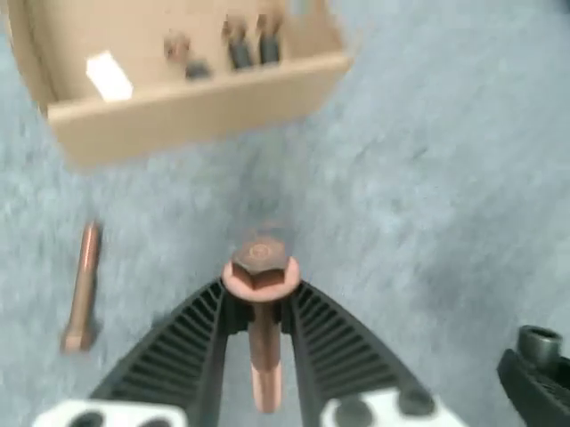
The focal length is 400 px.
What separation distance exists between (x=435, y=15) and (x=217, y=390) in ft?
1.393

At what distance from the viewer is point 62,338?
0.236 m

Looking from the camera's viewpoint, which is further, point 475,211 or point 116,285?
point 475,211

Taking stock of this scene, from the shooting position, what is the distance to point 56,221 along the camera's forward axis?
256mm

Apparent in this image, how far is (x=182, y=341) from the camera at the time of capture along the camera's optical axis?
0.096 meters

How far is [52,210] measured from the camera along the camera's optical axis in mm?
258

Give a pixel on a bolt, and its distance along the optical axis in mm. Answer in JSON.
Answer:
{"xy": [259, 267], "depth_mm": 114}

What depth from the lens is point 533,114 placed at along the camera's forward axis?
402 mm

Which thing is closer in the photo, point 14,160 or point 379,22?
point 14,160

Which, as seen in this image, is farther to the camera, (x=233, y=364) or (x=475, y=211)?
(x=475, y=211)

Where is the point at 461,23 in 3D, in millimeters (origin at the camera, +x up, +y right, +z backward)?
(194, 181, -411)

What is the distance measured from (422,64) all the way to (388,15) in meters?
0.058

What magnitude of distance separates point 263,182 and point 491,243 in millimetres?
201

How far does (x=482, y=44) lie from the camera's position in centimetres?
41.1

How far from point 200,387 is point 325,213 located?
0.233 m

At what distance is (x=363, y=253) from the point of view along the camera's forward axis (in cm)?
30.7

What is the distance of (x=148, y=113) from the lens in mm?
235

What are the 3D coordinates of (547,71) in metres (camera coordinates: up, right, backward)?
(0.151, 0.280, -0.427)
